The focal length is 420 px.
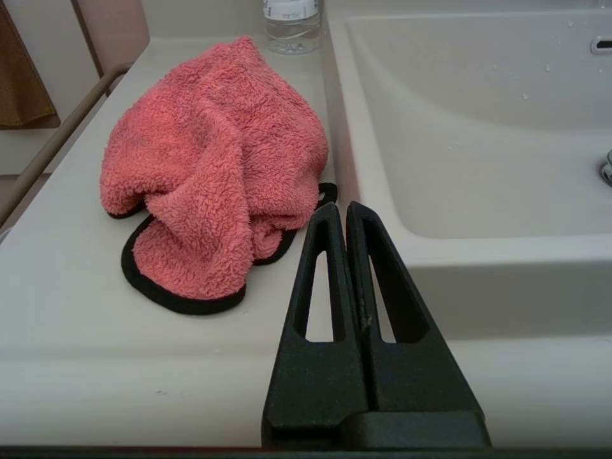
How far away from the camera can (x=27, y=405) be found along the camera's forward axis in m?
0.18

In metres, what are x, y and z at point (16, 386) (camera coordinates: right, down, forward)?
(-0.132, 0.071, 0.185)

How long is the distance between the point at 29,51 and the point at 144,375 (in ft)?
1.85

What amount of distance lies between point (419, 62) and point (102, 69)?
44.3cm

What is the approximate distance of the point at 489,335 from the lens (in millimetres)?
197

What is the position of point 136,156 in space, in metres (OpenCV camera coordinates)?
(-0.100, -0.043, 0.243)

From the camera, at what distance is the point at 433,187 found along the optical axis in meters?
0.38

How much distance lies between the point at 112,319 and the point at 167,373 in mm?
53

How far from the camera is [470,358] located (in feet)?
0.63

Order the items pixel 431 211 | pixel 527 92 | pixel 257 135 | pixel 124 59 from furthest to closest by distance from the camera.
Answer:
pixel 124 59
pixel 527 92
pixel 431 211
pixel 257 135

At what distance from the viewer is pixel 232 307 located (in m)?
0.22

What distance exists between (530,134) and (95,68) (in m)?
0.57

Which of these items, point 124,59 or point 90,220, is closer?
point 90,220

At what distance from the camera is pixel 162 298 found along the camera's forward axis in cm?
21.9

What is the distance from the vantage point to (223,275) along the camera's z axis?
0.21 meters

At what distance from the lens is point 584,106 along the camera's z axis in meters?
0.46

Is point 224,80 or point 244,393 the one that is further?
point 224,80

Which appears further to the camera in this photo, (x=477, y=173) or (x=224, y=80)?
(x=477, y=173)

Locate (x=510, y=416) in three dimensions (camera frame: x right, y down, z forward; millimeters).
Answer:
(92, 84, 182)

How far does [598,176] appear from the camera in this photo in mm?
412

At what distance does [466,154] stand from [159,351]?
1.185 feet

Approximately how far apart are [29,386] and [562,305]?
9.64 inches

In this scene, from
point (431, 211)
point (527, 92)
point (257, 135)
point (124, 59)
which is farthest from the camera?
point (124, 59)
